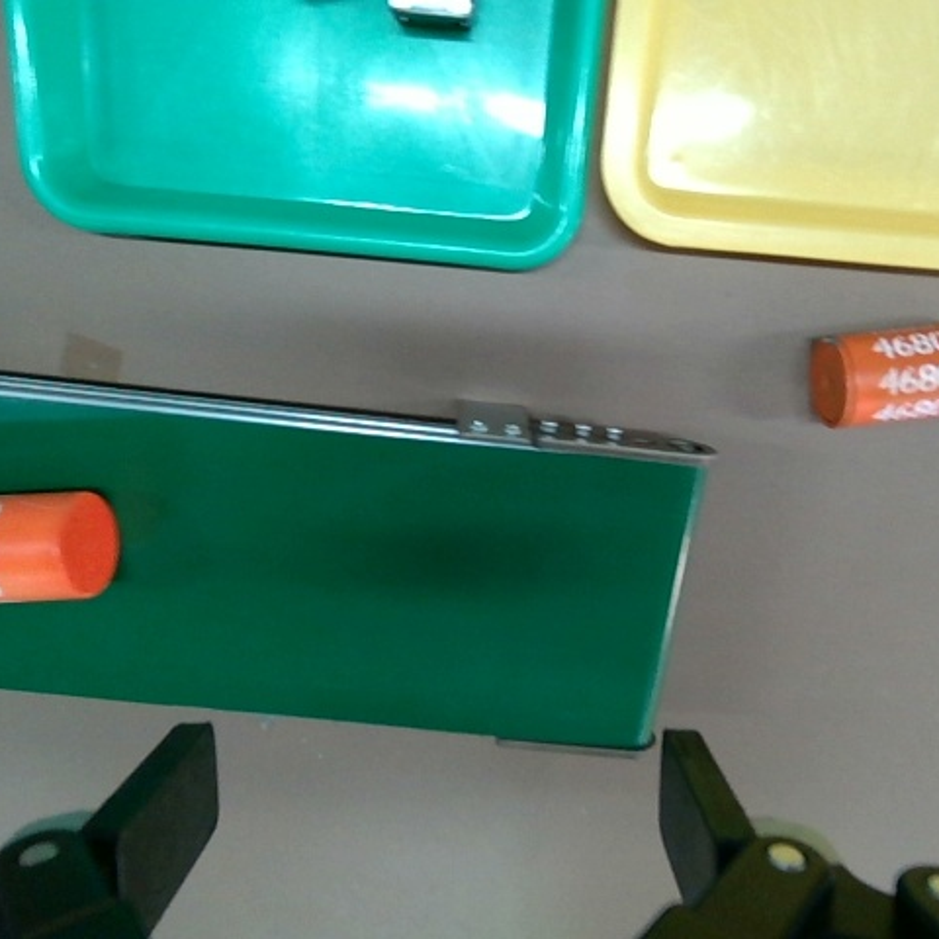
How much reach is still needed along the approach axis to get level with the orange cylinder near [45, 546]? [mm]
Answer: 152 millimetres
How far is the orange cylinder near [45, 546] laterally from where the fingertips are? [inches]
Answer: 6.9 inches to the left
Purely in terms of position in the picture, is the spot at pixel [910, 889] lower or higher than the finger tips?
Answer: lower
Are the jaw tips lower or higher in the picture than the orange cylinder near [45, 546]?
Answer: lower
